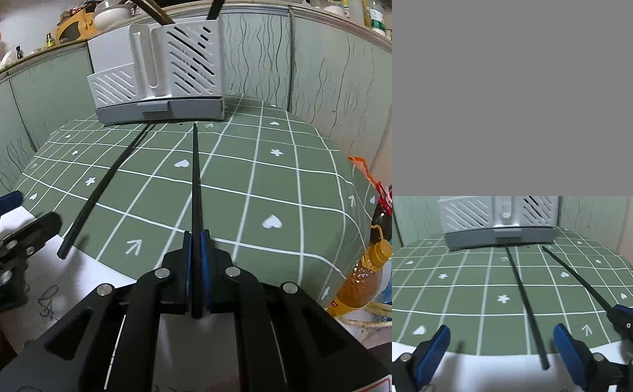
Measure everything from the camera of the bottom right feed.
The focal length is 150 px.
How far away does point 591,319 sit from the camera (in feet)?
0.543

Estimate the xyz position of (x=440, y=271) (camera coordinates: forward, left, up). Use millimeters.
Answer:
(229, 122, 38)

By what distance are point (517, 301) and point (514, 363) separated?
0.264ft

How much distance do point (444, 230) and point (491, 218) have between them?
9.9 centimetres

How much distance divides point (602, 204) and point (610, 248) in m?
0.278

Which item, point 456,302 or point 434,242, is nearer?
point 456,302

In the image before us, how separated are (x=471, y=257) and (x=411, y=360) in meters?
0.228

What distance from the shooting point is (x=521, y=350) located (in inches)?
5.38

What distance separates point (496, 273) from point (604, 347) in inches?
7.17

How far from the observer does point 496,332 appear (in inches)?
5.99

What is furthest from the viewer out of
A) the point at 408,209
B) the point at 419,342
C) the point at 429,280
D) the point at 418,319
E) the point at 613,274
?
the point at 408,209

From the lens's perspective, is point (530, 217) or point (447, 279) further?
point (530, 217)

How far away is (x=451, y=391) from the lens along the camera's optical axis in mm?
99

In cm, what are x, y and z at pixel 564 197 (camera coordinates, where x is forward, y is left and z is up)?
(56.4, -25.7, 44.8)

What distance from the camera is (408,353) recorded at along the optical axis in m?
0.064

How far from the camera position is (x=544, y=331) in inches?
6.04

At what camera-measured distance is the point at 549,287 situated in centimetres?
20.6

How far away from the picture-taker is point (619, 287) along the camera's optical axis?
8.37 inches

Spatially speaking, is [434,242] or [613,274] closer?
[613,274]

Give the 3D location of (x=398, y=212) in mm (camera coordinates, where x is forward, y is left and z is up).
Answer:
(560, 631, 456)

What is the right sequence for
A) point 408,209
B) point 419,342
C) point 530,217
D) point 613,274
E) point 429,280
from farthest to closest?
point 408,209
point 530,217
point 613,274
point 429,280
point 419,342

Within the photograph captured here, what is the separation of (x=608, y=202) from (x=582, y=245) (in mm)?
538

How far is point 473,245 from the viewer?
0.285 meters
